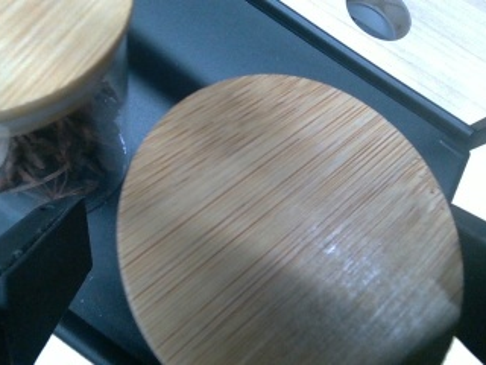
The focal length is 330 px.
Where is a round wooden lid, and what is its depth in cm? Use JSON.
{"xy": [289, 251], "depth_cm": 5.9}
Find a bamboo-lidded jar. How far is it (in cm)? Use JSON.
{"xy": [5, 69], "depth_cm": 6.0}
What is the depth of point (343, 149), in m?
0.069
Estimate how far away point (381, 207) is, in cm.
6.6
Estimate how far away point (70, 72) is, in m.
0.062
